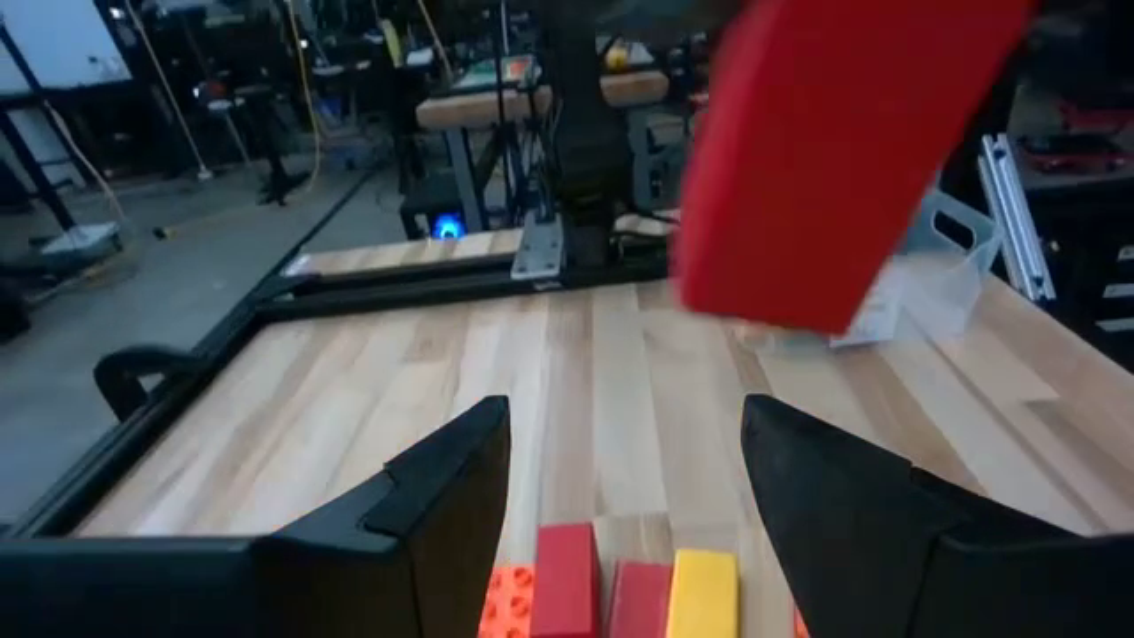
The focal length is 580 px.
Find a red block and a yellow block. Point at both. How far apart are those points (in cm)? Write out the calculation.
Red block: pixel (569, 583), depth ≈ 27.3 cm
Yellow block: pixel (702, 592), depth ≈ 25.8 cm
Offset across the image ≈ 6.0 cm
Depth offset = 27.3 − 25.8 = 1.5 cm
Straight-line distance = √(offset across the image² + depth offset²) = √(6.0² + 1.5²) = 6.2 cm
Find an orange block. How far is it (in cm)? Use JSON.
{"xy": [498, 612], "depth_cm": 27.3}
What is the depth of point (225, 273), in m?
2.989
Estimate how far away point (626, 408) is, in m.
0.422
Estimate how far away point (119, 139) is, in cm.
398.2
